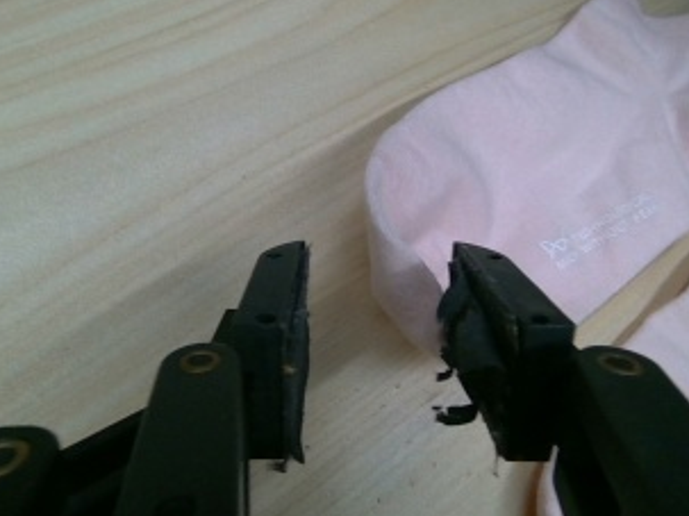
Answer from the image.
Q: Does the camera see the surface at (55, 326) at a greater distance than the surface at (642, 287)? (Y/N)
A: N
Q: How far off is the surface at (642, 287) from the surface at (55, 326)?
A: Approximately 17.2cm.
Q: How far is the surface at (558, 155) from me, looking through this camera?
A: 16.0cm, roughly.
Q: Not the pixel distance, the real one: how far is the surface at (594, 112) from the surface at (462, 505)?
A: ~13.2cm
